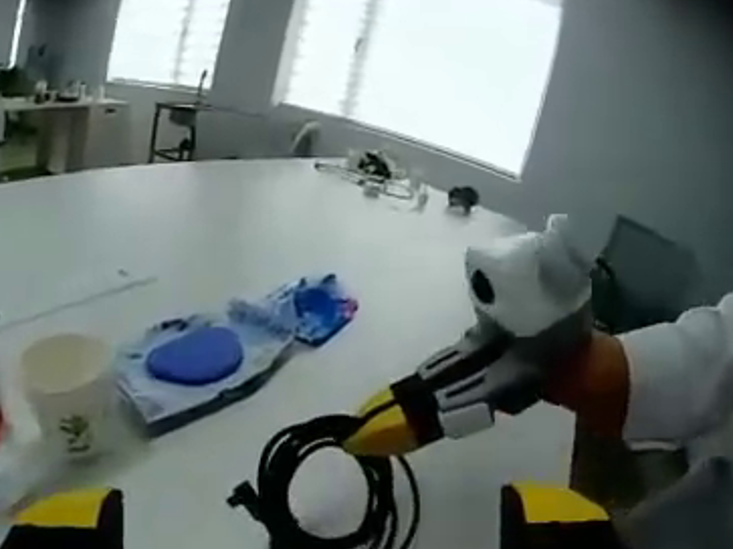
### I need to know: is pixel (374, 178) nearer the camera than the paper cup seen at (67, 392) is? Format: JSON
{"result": false}

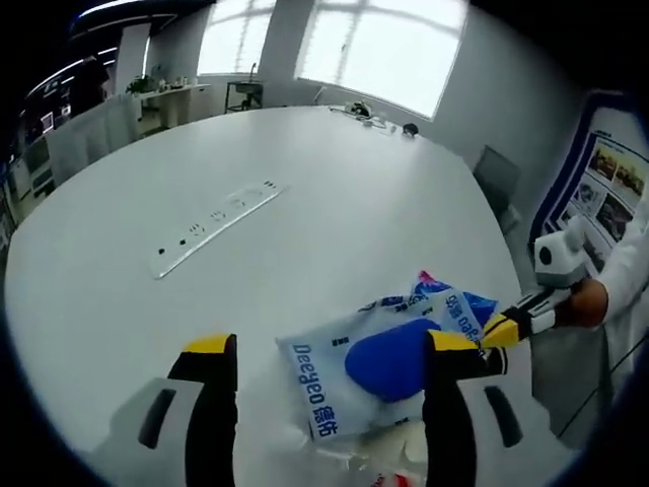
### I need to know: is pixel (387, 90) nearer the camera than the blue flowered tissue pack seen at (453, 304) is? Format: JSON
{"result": false}

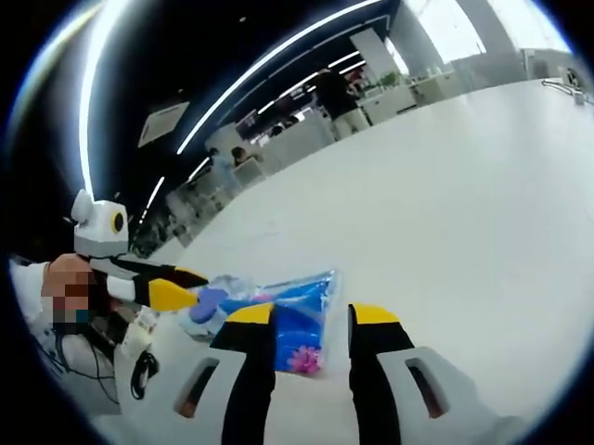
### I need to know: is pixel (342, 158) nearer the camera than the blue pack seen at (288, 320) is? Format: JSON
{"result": false}

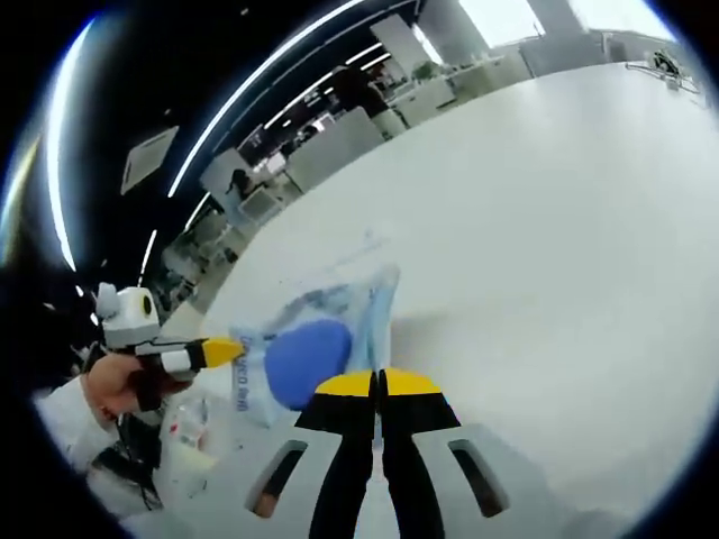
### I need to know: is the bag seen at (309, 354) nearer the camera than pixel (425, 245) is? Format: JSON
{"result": true}

